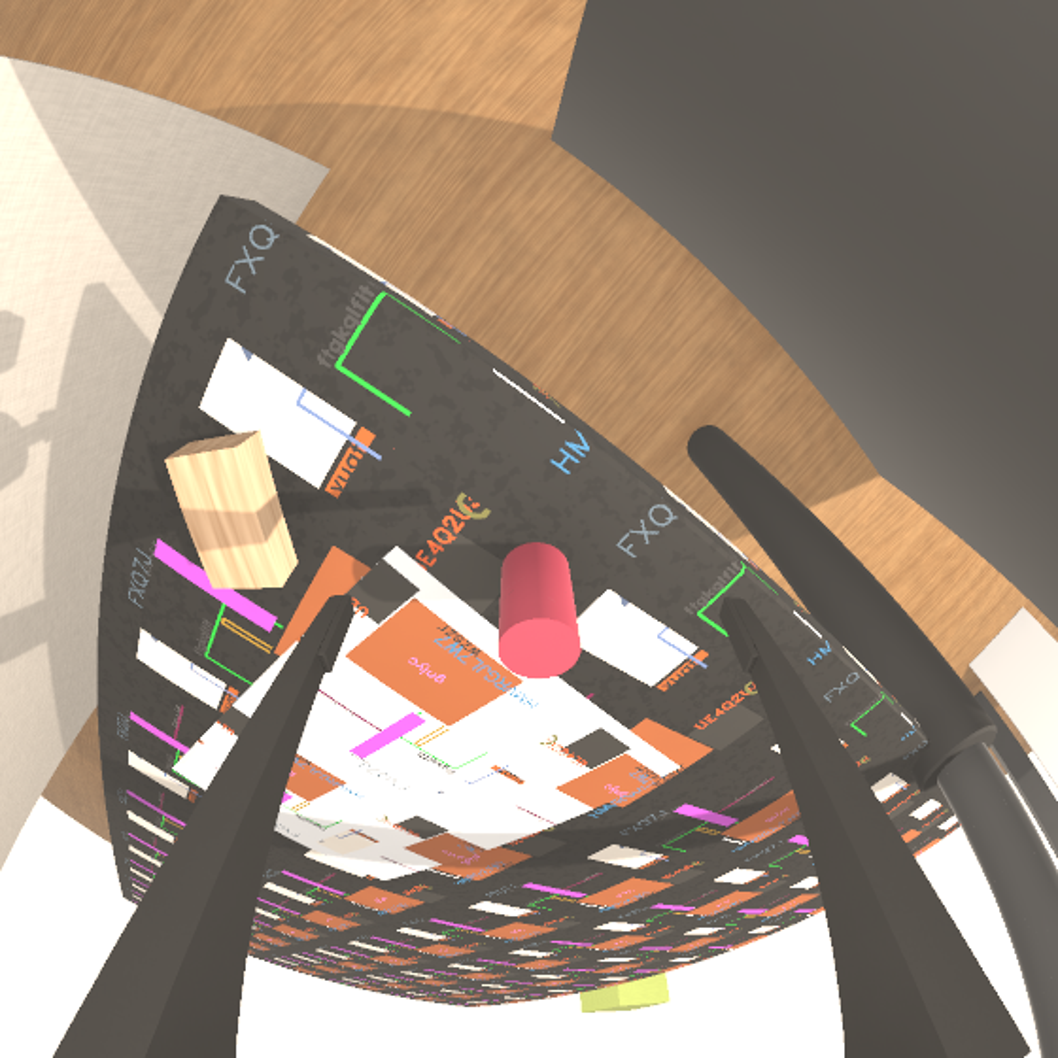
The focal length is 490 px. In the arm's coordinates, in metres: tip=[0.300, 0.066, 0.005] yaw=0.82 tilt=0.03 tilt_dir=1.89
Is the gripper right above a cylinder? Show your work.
Cylinder: pixel (537, 613)
Going straight down, the gripper lands at: (532, 494)
Offset right in the picture ≈ 0.001 m
Offset up in the picture ≈ -0.020 m
Picture right, in the arm's axes = (cos(yaw), sin(yaw)) = (cos(0.82), sin(0.82)) = (0.682, 0.731)
Picture up, in the arm's axes = (-sin(yaw), cos(yaw)) = (-0.731, 0.682)
Move = offset right × picture right + offset up × picture up = 0.001 × (0.682, 0.731) + (-0.020) × (-0.731, 0.682) = (0.015, -0.013) m
New position = tip + move = (0.300, 0.066) + (0.015, -0.013) = (0.315, 0.053) m
Distance to move = √(0.015² + (-0.013)²) = 0.01985 m
Lined up (within 0.02 m)? 0.01985 < 0.02, so yes
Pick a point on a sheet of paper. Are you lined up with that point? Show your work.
Sheet of paper: pixel (433, 737)
Going straight down, the gripper lands at: (532, 494)
Offset right in the picture ≈ -0.050 m
Offset up in the picture ≈ -0.138 m
Picture right, in the arm's axes = (cos(yaw), sin(yaw)) = (cos(0.82), sin(0.82)) = (0.682, 0.731)
Picture up, in the arm's axes = (-sin(yaw), cos(yaw)) = (-0.731, 0.682)
Move = offset right × picture right + offset up × picture up = -0.050 × (0.682, 0.731) + (-0.138) × (-0.731, 0.682) = (0.067, -0.131) m
New position = tip + move = (0.300, 0.066) + (0.067, -0.131) = (0.367, -0.065) m
Distance to move = √(0.067² + (-0.131)²) = 0.147 m
Lined up (within 0.02 m)? 0.147 ≥ 0.02, so no
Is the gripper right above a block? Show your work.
Block: pixel (233, 511)
Going straight down, the gripper lands at: (532, 494)
Offset right in the picture ≈ -0.107 m
Offset up in the picture ≈ 0.003 m
Picture right, in the arm's axes = (cos(yaw), sin(yaw)) = (cos(0.82), sin(0.82)) = (0.682, 0.731)
Picture up, in the arm's axes = (-sin(yaw), cos(yaw)) = (-0.731, 0.682)
Move = offset right × picture right + offset up × picture up = -0.107 × (0.682, 0.731) + 0.003 × (-0.731, 0.682) = (-0.075, -0.076) m
New position = tip + move = (0.300, 0.066) + (-0.075, -0.076) = (0.225, -0.010) m
Distance to move = √((-0.075)² + (-0.076)²) = 0.107 m
Lined up (within 0.02 m)? 0.107 ≥ 0.02, so no
